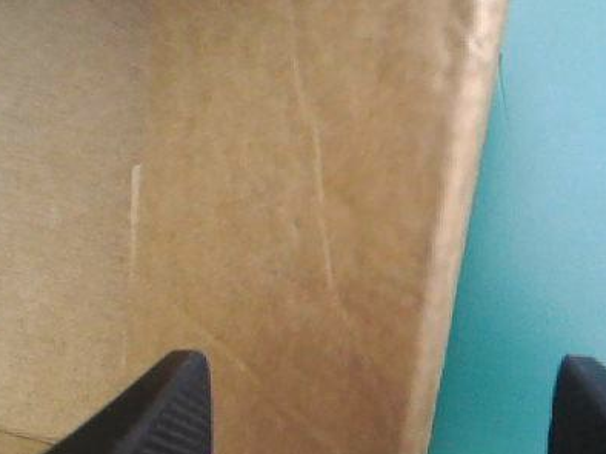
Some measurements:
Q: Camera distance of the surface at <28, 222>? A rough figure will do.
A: The camera is 10 inches from the surface at <28, 222>.
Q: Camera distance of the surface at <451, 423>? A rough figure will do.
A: The camera is 10 inches from the surface at <451, 423>.
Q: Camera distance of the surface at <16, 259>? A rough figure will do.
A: The camera is 11 inches from the surface at <16, 259>.
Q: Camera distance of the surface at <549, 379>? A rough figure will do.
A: The camera is 9 inches from the surface at <549, 379>.
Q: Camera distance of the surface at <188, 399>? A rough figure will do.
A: The camera is 4 inches from the surface at <188, 399>.
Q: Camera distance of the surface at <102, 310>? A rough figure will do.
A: The camera is 10 inches from the surface at <102, 310>.
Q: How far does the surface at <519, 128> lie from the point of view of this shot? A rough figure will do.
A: I'd estimate 10 inches.
